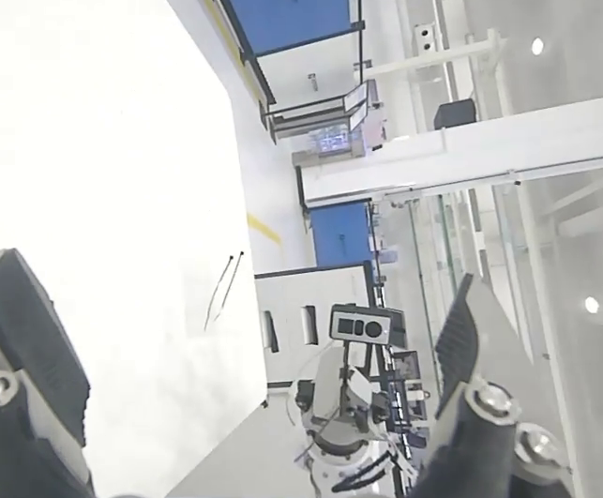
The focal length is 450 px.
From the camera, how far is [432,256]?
529.5cm

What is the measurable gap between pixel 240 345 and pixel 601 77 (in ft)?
15.247

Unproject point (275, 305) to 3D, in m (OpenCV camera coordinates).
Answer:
(-0.089, 0.183, 1.355)

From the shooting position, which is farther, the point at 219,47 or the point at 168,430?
the point at 219,47

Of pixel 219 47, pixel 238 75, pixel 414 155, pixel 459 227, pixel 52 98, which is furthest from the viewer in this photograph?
pixel 459 227

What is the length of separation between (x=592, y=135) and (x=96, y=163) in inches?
174.64

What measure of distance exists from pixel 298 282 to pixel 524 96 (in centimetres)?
486.0

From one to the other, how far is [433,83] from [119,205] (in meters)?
5.773

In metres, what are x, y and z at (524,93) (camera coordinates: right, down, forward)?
(2.469, -1.753, 5.093)

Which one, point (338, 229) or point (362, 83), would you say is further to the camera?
point (338, 229)

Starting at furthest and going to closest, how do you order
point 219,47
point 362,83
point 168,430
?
point 362,83, point 219,47, point 168,430

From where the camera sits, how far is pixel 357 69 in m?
3.680

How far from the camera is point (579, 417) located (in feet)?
15.804

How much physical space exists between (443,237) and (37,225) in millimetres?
5335

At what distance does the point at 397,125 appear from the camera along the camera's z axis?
18.097 ft

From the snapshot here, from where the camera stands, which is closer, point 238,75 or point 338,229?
point 238,75

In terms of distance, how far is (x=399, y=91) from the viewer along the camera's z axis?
5.509 meters

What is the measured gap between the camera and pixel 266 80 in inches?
141.61

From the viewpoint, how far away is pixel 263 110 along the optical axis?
3.756 m

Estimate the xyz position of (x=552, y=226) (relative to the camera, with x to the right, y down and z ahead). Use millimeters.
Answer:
(2729, -251, 5019)

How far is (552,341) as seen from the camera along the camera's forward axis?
5.041 metres

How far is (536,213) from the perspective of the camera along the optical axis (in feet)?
17.258

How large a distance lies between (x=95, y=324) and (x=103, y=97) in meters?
0.203
